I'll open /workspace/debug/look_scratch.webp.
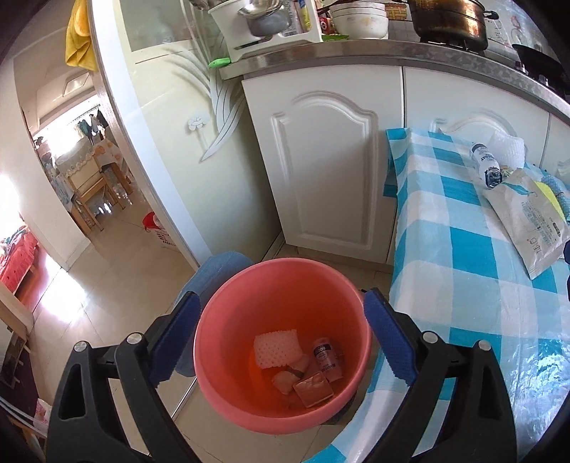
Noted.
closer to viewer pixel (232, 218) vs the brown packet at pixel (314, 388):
the brown packet at pixel (314, 388)
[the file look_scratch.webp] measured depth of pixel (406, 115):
37 cm
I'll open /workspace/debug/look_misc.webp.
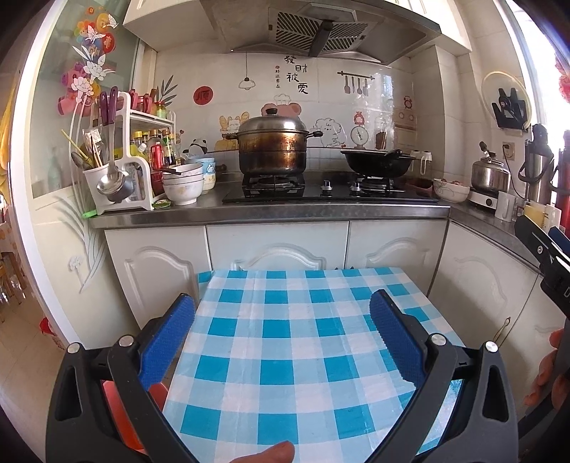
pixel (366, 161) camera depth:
74 cm
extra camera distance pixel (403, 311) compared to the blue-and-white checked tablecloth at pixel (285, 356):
10 cm
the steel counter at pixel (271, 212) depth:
56 cm
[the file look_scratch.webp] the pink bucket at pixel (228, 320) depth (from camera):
30 cm
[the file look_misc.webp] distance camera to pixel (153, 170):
65 cm
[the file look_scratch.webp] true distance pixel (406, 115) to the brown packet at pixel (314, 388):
59 cm
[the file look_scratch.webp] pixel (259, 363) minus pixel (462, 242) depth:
20 cm
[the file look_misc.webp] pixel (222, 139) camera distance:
99 cm
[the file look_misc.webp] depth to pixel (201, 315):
45 cm
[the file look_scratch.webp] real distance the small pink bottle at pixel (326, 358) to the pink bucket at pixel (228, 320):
20 cm
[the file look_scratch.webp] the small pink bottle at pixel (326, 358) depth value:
36 cm
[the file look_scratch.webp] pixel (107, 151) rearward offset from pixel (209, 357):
148 cm
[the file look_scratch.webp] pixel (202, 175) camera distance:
56 cm
